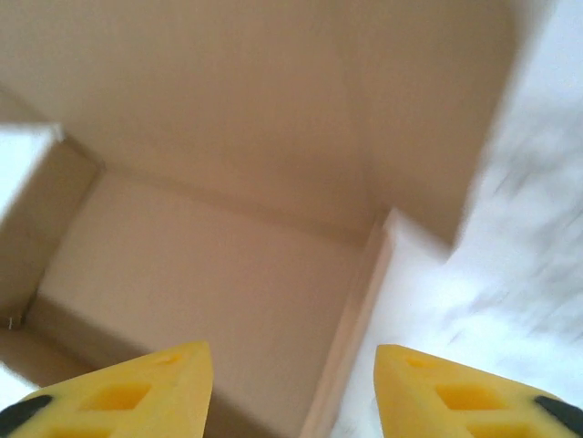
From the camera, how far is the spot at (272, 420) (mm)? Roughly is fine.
I'd estimate 213mm.

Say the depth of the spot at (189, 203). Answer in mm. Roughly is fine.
I'd estimate 289mm.

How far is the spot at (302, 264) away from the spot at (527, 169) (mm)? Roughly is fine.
About 151mm.

